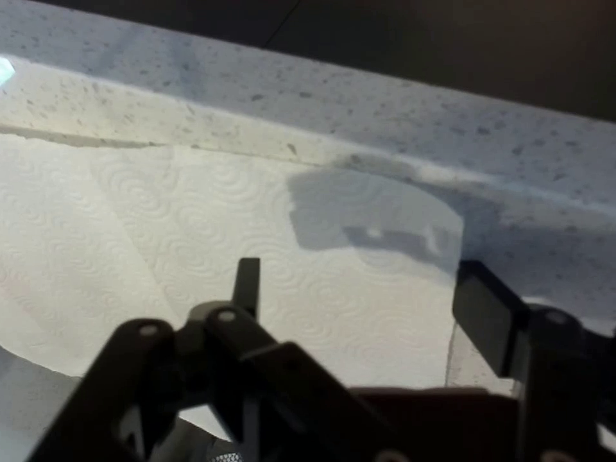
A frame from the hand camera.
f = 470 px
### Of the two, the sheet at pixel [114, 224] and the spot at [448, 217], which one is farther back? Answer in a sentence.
Given the sheet at pixel [114, 224] and the spot at [448, 217], the farther one from the lens is the sheet at pixel [114, 224].

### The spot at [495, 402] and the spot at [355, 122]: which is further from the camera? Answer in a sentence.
Measured from the camera, the farther of the spot at [495, 402] and the spot at [355, 122] is the spot at [355, 122].

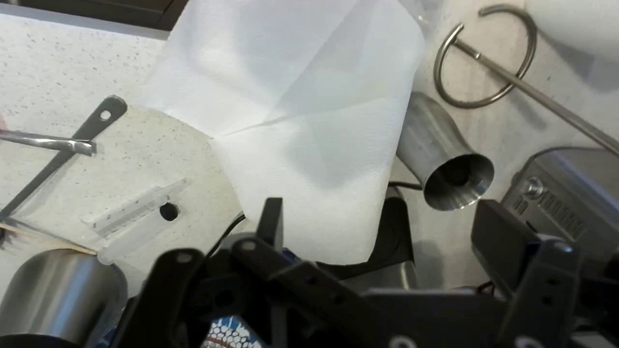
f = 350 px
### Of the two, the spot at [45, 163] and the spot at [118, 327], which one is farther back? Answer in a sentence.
Given the spot at [45, 163] and the spot at [118, 327], the farther one from the lens is the spot at [118, 327].

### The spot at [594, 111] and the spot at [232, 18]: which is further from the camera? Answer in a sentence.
Measured from the camera, the farther of the spot at [594, 111] and the spot at [232, 18] is the spot at [594, 111].

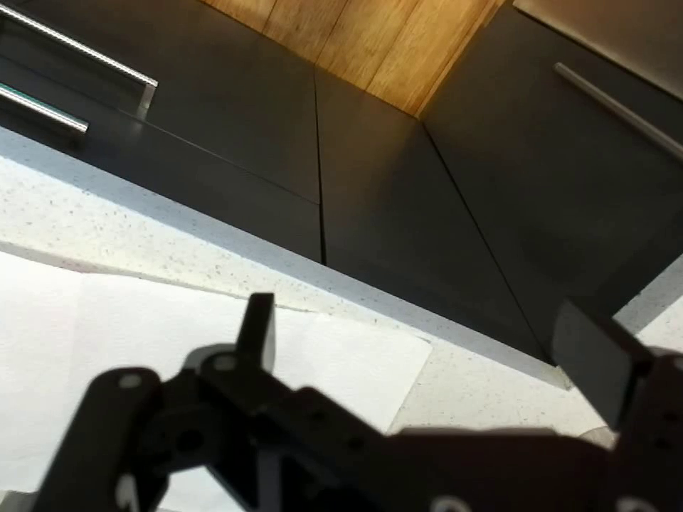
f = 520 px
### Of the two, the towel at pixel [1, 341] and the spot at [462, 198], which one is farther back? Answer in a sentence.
Given the towel at pixel [1, 341] and the spot at [462, 198], the farther one from the lens is the spot at [462, 198].

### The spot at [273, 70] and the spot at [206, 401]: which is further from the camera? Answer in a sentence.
Measured from the camera, the farther of the spot at [273, 70] and the spot at [206, 401] is the spot at [273, 70].

